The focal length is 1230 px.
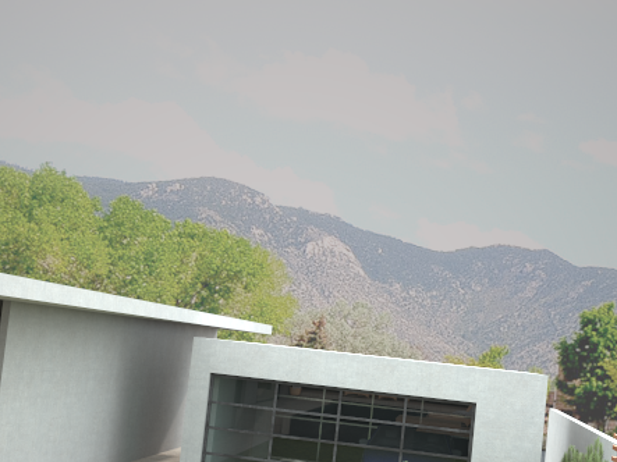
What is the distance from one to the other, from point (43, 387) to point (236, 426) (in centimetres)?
491

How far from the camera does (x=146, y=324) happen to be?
26.2m

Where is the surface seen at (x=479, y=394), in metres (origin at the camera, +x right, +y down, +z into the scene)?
(3.21, 3.08, 23.19)

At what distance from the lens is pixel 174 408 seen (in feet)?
96.9

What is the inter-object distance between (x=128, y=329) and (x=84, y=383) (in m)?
2.76

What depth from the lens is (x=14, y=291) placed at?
14317mm

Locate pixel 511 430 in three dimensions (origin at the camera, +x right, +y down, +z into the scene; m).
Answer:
(3.78, 3.73, 23.04)

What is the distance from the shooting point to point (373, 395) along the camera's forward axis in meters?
23.6

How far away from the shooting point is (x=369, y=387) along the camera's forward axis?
923 inches

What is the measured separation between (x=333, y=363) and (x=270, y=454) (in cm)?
214

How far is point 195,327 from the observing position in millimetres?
30992

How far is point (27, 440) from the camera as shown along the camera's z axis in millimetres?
19540

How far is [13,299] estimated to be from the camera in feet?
56.4

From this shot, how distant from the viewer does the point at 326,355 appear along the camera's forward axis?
23.6m

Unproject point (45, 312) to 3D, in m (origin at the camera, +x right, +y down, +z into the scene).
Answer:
(-4.27, 1.33, 19.83)

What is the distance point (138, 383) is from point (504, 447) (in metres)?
7.88
